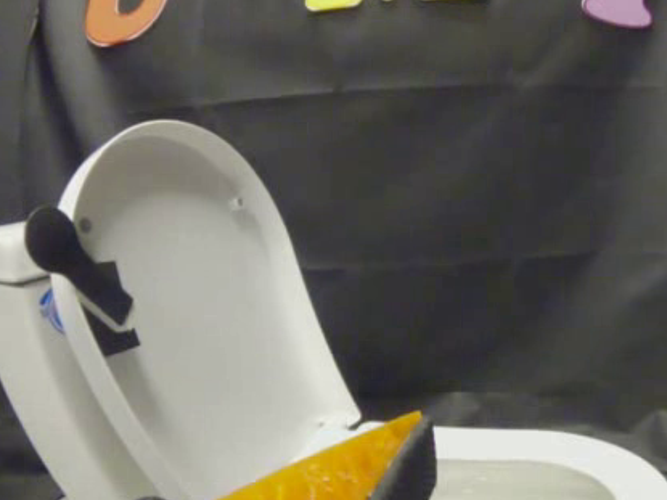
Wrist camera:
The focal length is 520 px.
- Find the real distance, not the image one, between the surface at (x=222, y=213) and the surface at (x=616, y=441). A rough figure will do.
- 104 cm
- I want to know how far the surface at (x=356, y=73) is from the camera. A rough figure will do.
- 100 cm
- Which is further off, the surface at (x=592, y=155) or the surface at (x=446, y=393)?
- the surface at (x=446, y=393)
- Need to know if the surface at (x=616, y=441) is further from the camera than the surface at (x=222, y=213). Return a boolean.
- true
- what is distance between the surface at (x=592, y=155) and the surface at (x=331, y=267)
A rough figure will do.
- 62 cm
